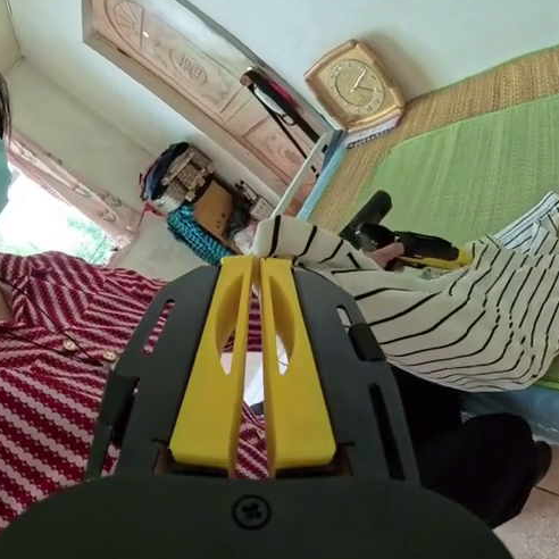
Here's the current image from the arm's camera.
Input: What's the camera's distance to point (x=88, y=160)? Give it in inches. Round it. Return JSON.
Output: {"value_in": 96}
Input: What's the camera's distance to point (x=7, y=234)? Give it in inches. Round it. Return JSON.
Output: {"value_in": 95}
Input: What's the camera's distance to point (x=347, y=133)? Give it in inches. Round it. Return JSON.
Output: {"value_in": 49}
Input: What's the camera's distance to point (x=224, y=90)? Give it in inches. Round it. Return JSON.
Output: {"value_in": 61}
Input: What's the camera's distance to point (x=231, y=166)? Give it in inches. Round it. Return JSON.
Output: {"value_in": 87}
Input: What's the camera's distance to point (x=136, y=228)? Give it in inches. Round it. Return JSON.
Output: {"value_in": 105}
